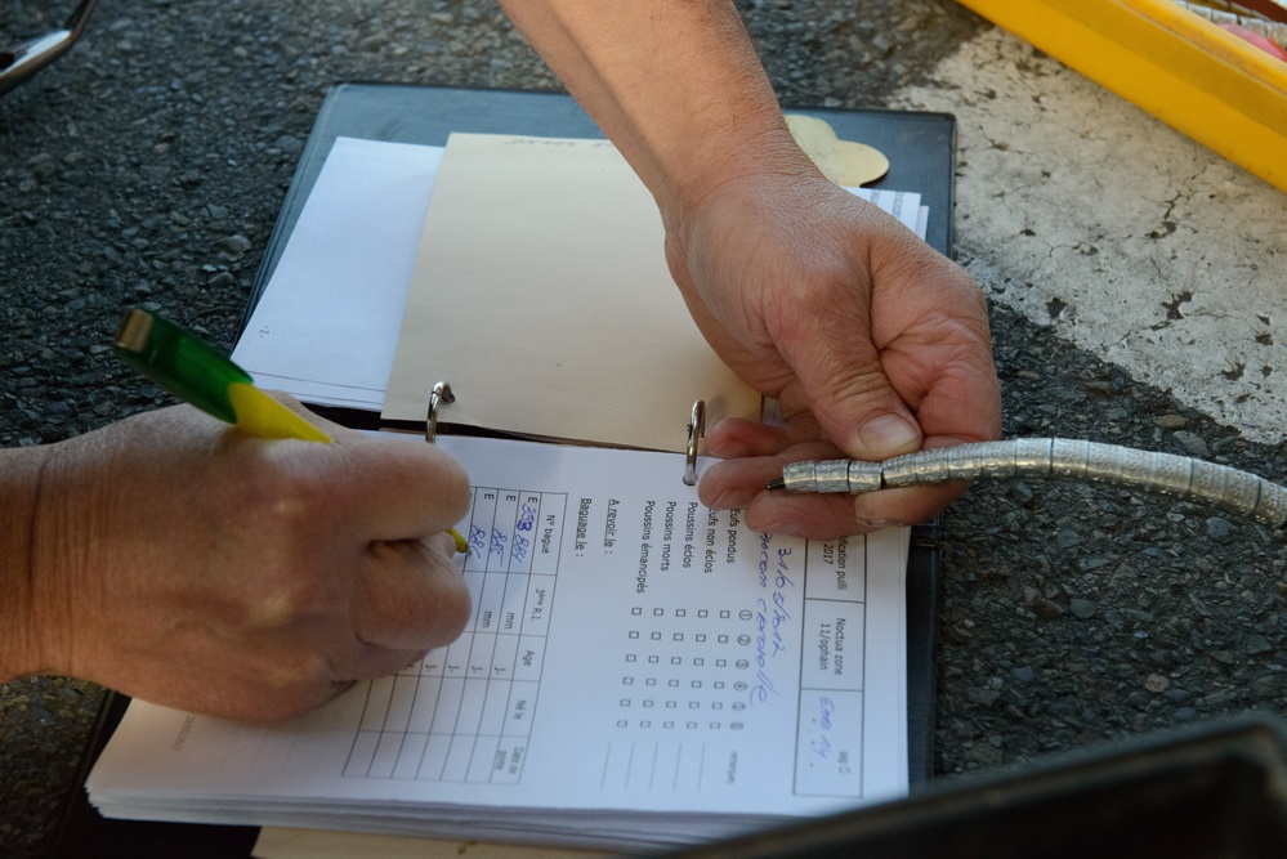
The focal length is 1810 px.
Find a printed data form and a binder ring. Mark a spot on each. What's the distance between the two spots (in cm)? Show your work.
Printed data form: at (585, 676), depth ≈ 47.4 cm
Binder ring: at (693, 441), depth ≈ 51.6 cm
Offset in the image plane ≈ 6.8 cm
Depth offset = 51.6 - 47.4 = 4.2 cm
Straight-line distance = √(offset in the image plane² + depth offset²) = √(6.8² + 4.2²) = 8.0 cm
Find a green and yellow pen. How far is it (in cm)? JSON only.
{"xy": [211, 381], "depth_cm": 44.0}
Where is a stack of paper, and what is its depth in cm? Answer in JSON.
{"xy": [376, 269], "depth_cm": 58.9}
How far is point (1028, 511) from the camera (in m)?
0.512
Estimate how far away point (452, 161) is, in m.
0.618
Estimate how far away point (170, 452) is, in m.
0.454
